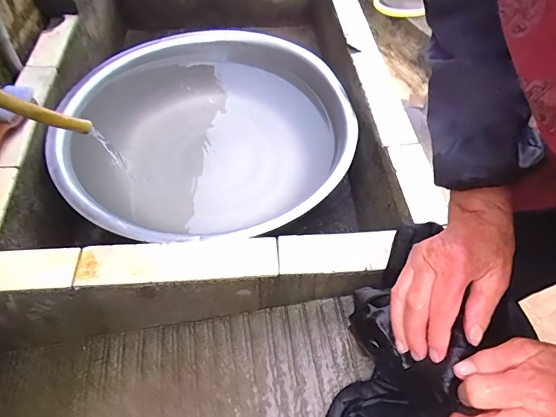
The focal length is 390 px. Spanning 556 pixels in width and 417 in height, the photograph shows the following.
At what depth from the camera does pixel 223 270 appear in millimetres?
461

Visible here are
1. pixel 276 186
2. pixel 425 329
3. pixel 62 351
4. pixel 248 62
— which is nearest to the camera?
pixel 425 329

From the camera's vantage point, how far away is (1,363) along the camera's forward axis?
54.1 centimetres

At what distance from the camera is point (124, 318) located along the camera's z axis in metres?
0.503

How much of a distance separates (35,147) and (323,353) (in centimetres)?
53.4

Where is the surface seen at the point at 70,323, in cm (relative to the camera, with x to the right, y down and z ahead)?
(-26.7, 14.8, 50.2)

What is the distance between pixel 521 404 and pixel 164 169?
57.2 centimetres

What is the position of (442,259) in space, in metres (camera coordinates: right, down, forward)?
(0.135, 0.042, 0.318)

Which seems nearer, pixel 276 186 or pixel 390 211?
pixel 390 211

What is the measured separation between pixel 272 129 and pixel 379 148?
0.801 feet

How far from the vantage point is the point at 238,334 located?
496 millimetres

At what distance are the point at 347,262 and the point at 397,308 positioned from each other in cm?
13.3

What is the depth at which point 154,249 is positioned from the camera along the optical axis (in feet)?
1.559

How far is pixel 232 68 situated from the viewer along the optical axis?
2.616ft

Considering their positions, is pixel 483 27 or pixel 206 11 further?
pixel 206 11

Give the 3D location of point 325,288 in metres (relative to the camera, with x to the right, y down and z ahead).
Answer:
(0.060, 0.100, 0.482)

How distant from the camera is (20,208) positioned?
55.6 cm

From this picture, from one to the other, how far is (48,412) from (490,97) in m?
0.609

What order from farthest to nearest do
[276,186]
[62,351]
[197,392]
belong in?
[276,186], [62,351], [197,392]

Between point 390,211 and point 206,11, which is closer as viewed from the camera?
point 390,211

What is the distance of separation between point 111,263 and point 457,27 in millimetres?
442

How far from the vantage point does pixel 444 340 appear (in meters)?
0.314

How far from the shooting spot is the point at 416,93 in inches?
67.68
